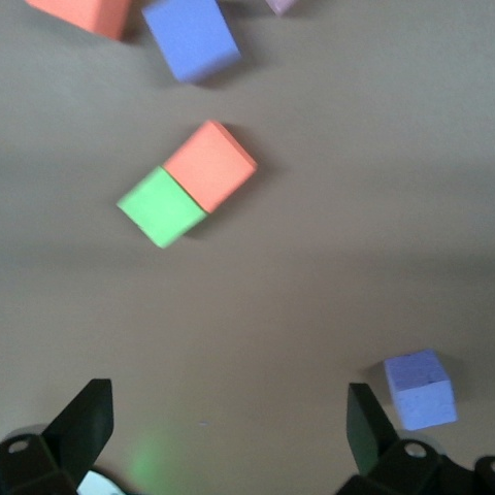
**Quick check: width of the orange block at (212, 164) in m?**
0.065 m.

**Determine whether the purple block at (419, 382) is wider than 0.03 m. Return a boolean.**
True

